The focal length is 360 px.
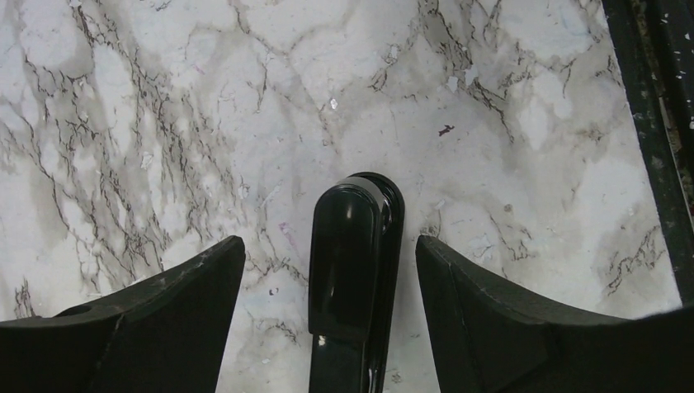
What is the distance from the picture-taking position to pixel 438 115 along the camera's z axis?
19.7 cm

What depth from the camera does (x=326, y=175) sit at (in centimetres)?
20.5

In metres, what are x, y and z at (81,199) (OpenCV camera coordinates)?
(-0.173, 0.002, 0.231)

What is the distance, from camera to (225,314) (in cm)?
12.4

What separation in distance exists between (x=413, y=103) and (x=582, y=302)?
0.136 meters

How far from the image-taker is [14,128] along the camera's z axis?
0.242 m

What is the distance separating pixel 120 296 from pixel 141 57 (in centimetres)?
20.0

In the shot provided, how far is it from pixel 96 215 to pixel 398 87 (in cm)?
20.6

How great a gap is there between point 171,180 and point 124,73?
0.079m

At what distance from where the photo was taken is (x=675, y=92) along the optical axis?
181 millimetres

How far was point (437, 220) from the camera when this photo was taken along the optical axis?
0.194 metres

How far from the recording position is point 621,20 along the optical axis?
18.6cm

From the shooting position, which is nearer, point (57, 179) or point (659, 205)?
point (659, 205)

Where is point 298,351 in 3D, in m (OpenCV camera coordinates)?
(-0.028, 0.088, 0.202)

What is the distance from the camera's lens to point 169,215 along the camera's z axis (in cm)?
22.0

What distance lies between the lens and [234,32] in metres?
0.220

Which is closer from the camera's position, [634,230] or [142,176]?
[634,230]

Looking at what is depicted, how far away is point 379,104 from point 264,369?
0.543 ft

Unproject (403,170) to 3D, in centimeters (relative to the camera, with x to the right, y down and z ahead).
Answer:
(3.1, -1.4, 19.9)

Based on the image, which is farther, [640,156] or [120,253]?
[120,253]

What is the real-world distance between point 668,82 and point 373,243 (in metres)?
0.179
